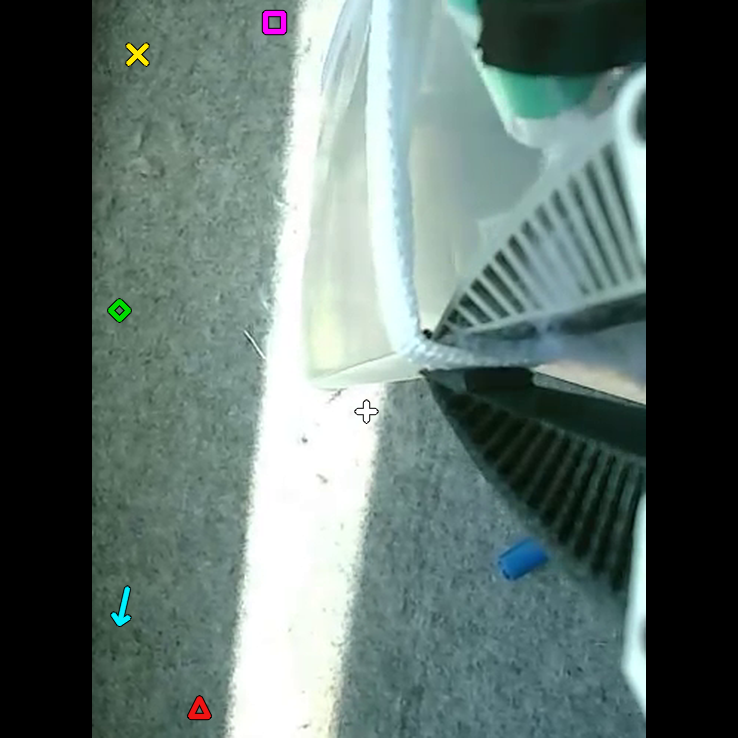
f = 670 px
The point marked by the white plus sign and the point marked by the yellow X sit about 22 centimeters from each other.
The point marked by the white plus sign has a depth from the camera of 30 centimeters.
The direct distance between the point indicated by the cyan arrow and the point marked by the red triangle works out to 6 centimeters.
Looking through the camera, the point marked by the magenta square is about 32 centimeters away.
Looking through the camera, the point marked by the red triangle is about 31 centimeters away.
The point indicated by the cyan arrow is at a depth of 32 centimeters.
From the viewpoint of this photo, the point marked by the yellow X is 33 centimeters away.
